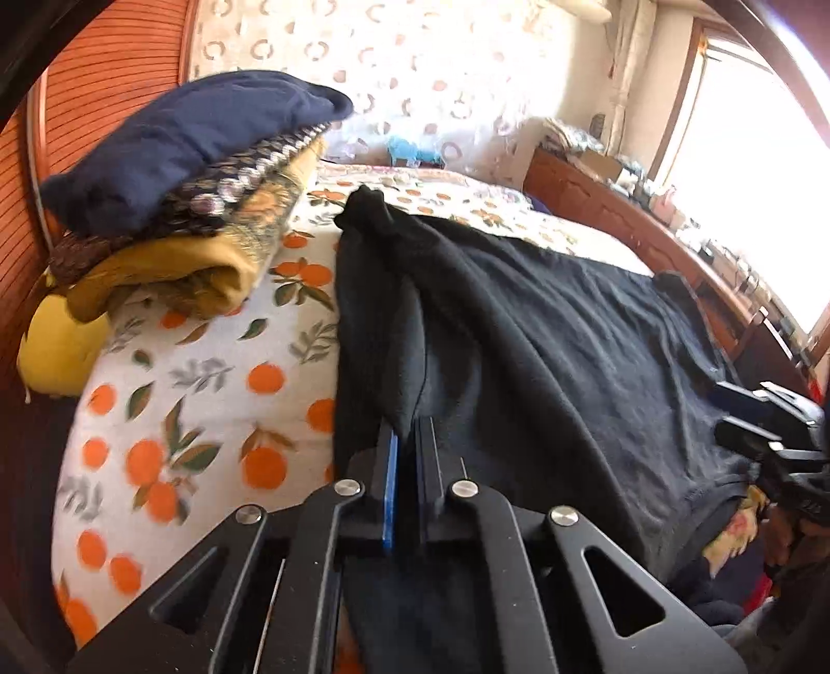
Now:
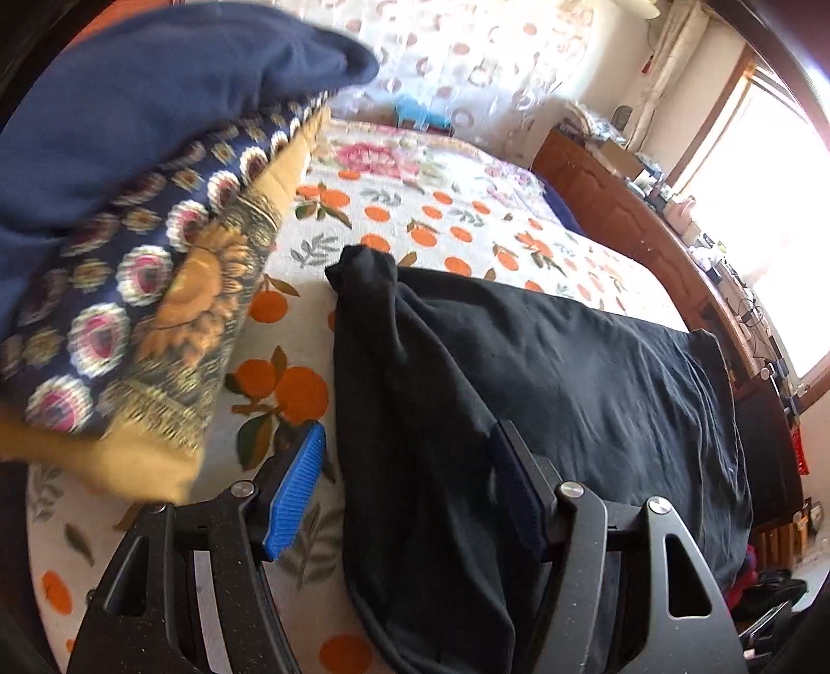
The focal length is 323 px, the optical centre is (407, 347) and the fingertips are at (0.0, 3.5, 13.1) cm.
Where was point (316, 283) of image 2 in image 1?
[327, 232]
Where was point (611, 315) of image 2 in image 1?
[554, 252]
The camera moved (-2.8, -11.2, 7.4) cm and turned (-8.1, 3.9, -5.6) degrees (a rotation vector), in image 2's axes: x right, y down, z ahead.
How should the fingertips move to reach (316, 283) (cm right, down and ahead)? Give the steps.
In image 1: (327, 232)
Lens distortion: too large to triangulate
Depth ≈ 17.5 cm
Right of the camera ≈ -5.1 cm
Down from the camera ≈ -3.7 cm
Offset = (right, down, depth) - fingertips = (-5.1, -3.7, 17.5) - (0.0, 3.5, 13.1) = (-5.1, -7.2, 4.4) cm
Between the fingers? no
